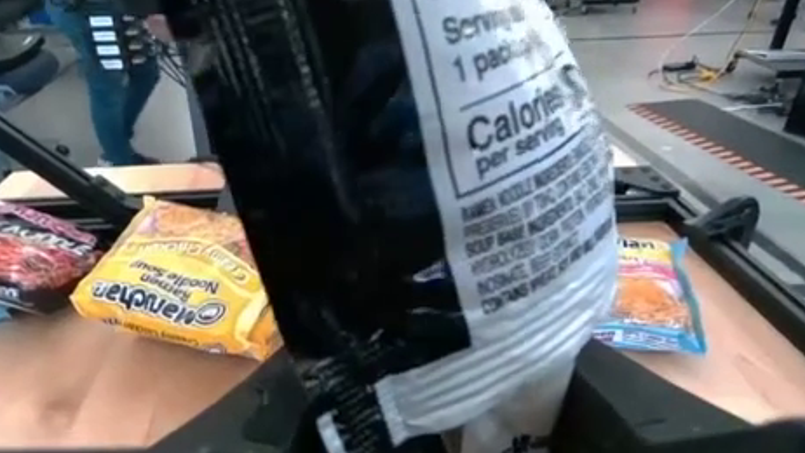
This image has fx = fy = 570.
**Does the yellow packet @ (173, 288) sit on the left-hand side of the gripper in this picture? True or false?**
true

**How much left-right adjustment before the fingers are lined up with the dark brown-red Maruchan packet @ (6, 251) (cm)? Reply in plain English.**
To be in line with the dark brown-red Maruchan packet @ (6, 251), the fingertips should slide 27.5 cm left.

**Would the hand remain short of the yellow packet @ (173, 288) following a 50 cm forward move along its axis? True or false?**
false

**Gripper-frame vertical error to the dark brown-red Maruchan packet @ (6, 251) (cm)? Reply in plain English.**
For the arm to point straight at the dark brown-red Maruchan packet @ (6, 251), its up/down shift in the gripper's frame is 10.0 cm down.

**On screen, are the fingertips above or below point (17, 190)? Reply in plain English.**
The fingertips appear below point (17, 190) in the camera image.

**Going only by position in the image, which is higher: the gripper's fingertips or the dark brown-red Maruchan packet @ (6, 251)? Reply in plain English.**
The dark brown-red Maruchan packet @ (6, 251) is higher in the image.

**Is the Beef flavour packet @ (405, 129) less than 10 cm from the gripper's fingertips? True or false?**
true

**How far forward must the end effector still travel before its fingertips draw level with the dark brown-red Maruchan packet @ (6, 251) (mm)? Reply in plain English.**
The forward offset of the dark brown-red Maruchan packet @ (6, 251) from the gripper's fingertips along the gripper's pointing direction is 299 mm.

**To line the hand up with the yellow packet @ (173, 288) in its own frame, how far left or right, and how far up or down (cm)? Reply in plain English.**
Aligning the claw with the yellow packet @ (173, 288) in the gripper's frame takes 12.8 cm left and 10.0 cm down.

